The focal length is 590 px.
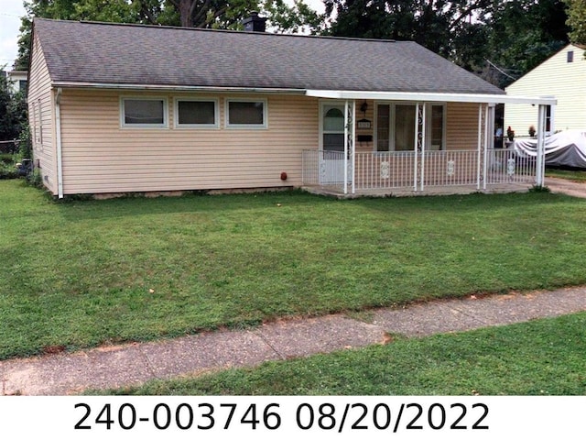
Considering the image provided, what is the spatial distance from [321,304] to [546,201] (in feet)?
29.5

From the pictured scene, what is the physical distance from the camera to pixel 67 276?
6.38 metres

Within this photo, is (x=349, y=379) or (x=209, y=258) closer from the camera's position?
(x=349, y=379)

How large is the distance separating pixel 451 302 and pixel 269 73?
31.7 ft

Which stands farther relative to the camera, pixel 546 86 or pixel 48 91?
pixel 546 86

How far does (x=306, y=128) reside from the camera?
1459 cm

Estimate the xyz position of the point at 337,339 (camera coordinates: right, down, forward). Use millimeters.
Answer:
(371, 998, 4895)

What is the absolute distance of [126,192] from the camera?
13008 millimetres

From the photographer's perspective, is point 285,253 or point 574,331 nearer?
point 574,331

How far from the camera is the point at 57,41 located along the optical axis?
13586 mm

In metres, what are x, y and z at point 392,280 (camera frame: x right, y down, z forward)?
(1.10, 0.66, 6.50)

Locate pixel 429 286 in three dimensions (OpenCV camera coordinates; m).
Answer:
(1.47, 0.72, 6.32)

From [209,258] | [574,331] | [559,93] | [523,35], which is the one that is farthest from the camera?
[523,35]

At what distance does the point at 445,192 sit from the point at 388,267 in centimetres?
745

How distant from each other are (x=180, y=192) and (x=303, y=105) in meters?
3.73

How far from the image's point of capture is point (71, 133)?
12.4m

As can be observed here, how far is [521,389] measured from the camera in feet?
12.3

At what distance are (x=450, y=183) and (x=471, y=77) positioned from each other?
3.56 meters

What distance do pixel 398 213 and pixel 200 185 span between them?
5.02 meters

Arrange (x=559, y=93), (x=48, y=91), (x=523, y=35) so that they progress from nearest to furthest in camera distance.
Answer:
(x=48, y=91) → (x=559, y=93) → (x=523, y=35)

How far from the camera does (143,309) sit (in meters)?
5.49

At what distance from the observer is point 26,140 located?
19438 mm

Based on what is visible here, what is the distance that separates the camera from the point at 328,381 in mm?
3922
